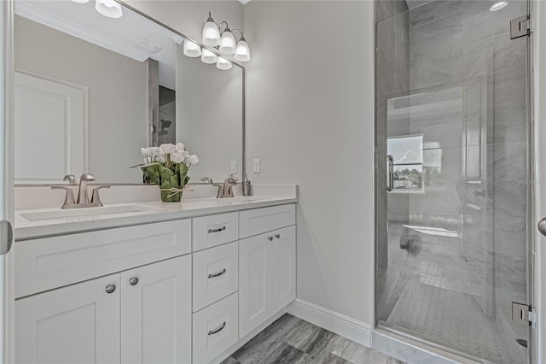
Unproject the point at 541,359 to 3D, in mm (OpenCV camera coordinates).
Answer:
(839, 553, 769)

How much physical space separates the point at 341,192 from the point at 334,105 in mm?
598

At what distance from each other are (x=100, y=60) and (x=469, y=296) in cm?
252

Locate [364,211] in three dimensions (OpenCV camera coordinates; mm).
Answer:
(585, 188, 1568)

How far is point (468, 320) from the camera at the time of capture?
4.67 feet

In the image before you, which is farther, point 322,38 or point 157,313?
point 322,38

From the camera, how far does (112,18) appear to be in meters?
1.40

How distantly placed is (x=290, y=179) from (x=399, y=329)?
1.19m

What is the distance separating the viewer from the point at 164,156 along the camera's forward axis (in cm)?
154

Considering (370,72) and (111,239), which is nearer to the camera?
(111,239)

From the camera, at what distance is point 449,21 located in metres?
1.71

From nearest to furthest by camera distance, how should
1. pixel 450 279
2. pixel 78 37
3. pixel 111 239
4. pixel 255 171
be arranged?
pixel 111 239 → pixel 78 37 → pixel 450 279 → pixel 255 171

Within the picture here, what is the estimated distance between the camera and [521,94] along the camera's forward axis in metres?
1.27

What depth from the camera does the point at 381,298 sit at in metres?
1.58

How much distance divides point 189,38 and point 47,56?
0.91 metres

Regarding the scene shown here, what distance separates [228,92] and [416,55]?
147 cm

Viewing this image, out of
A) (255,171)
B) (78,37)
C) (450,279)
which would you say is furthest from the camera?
(255,171)

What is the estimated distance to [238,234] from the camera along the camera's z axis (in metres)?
1.39

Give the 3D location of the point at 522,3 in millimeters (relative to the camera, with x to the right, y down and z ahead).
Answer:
(1277, -910, 1258)

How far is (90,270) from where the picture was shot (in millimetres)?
833

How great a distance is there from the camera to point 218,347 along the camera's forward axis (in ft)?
4.15

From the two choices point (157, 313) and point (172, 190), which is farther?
point (172, 190)

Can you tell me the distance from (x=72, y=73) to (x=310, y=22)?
1.54 metres
